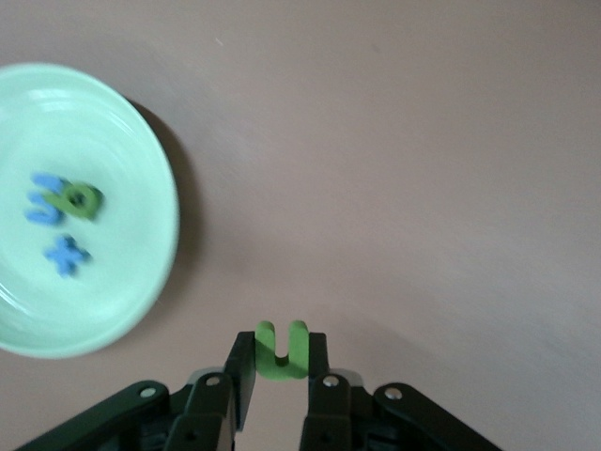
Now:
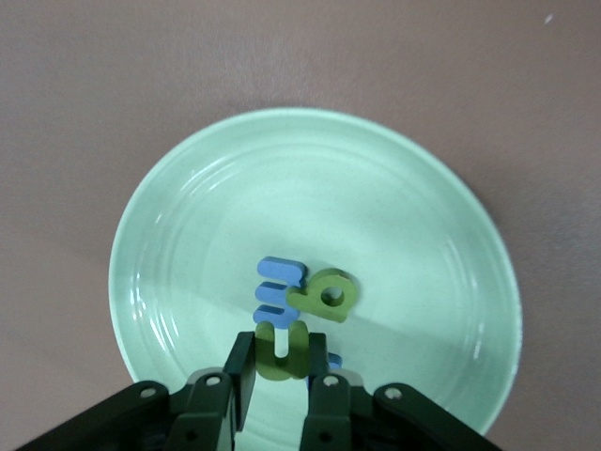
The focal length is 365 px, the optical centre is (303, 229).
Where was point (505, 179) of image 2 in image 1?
[195, 133]
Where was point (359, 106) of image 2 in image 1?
[112, 79]
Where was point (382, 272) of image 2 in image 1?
[118, 188]
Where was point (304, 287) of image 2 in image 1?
[64, 195]
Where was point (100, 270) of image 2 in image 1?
out of view
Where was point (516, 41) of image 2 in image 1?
[202, 51]
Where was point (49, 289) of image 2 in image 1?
out of view
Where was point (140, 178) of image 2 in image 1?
out of view
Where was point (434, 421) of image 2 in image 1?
on the gripper
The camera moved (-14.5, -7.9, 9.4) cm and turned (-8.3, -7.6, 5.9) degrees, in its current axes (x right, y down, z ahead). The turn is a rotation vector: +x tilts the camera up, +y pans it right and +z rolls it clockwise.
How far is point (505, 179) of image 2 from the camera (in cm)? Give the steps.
In image 1: (195, 133)
Lens distortion: small
With the camera's turn undone = (195, 133) rotated by (8.3, 7.6, -5.9) degrees = (230, 88)
Disparity in x = 230 − 505 = -275 px
Pixels from centre = 230 − 303 = -73 px
Depth = (focal length × move right − pixels from centre × move ahead) ÷ disparity = (365 × (-14.5) − (-73) × 9.4) ÷ (-275) = (-5292.5 − (-686.2)) ÷ (-275) = -4606.3 ÷ (-275) = 16.8 cm
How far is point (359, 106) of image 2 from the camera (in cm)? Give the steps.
In image 1: (112, 79)
Lens distortion: small
With the camera's turn undone = (112, 79) rotated by (8.3, 7.6, -5.9) degrees = (143, 44)
Disparity in x = 143 − 359 = -216 px
Pixels from centre = 143 − 303 = -160 px
Depth = (focal length × move right − pixels from centre × move ahead) ÷ disparity = (365 × (-14.5) − (-160) × 9.4) ÷ (-216) = (-5292.5 − (-1504)) ÷ (-216) = -3788.5 ÷ (-216) = 17.5 cm
